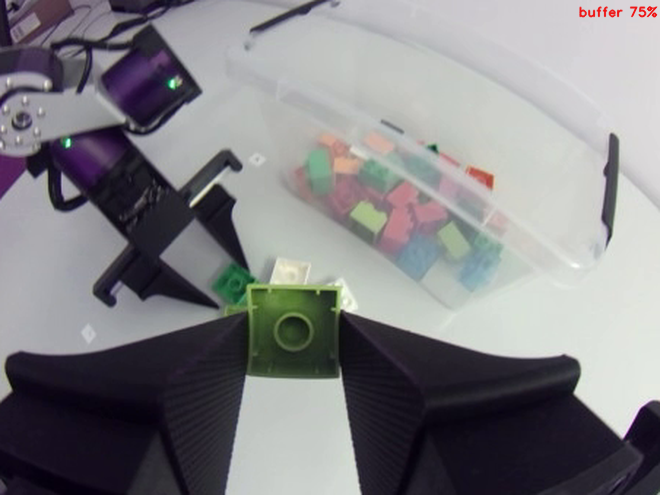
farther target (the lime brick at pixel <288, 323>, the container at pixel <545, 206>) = container
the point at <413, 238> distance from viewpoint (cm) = 25.1
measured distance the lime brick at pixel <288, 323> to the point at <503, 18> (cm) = 54.2
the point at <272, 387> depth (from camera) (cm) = 27.0
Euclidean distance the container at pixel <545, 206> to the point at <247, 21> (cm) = 64.0
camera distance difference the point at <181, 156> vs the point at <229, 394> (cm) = 30.8
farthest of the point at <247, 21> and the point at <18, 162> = point at <247, 21>
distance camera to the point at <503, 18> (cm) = 37.2
